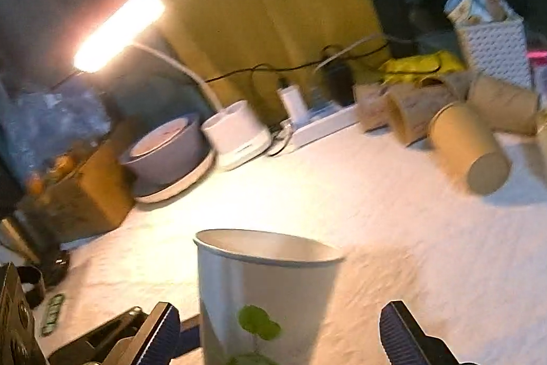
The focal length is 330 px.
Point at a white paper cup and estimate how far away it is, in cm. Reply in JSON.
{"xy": [264, 286], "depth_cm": 12.1}
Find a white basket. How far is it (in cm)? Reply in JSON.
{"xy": [493, 49], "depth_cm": 33.4}
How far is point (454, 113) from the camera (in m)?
0.28
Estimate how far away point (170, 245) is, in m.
0.43
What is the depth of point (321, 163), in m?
0.44
